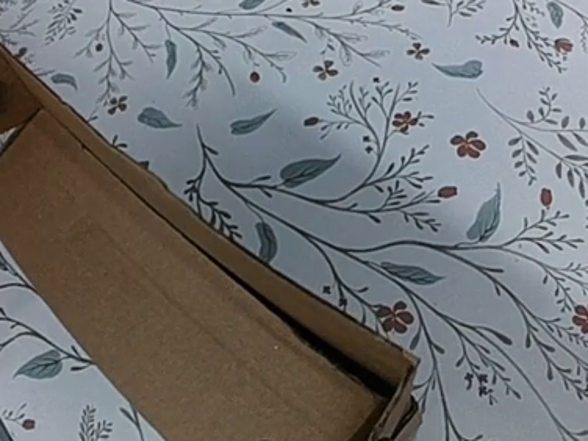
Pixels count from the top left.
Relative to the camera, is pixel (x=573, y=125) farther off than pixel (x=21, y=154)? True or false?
True
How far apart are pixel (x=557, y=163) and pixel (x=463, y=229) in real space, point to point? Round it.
Roughly 6 centimeters
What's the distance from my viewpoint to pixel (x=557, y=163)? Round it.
Roughly 24 centimeters
